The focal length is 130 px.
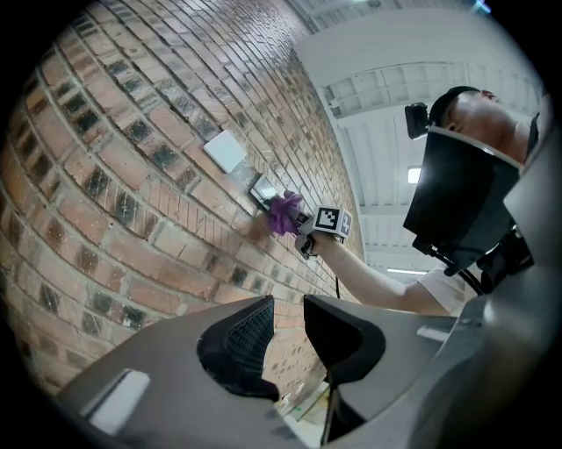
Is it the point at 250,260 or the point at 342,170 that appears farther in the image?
the point at 342,170

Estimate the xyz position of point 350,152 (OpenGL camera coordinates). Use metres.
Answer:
(0.840, 0.897, -1.412)

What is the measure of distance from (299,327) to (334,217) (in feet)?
2.092

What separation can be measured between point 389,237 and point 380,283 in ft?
9.251

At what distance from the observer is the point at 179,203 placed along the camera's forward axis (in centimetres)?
23.1

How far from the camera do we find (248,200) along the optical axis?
0.367 metres

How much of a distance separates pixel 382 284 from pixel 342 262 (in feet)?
0.337

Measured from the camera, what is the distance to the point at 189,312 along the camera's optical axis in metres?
0.234

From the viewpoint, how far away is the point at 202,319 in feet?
0.198

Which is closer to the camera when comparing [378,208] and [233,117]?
[233,117]

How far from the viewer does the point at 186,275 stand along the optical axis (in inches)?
9.46

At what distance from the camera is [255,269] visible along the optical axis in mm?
389

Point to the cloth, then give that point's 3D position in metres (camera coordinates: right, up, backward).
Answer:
(284, 214), at (0.005, 0.033, -0.431)

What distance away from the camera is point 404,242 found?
217.0 centimetres

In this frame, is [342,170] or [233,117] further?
[342,170]

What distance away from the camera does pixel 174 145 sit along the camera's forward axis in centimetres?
20.9

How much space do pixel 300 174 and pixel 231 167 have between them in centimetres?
34.7

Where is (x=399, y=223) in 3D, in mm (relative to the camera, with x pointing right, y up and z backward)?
(2043, 25, -1868)
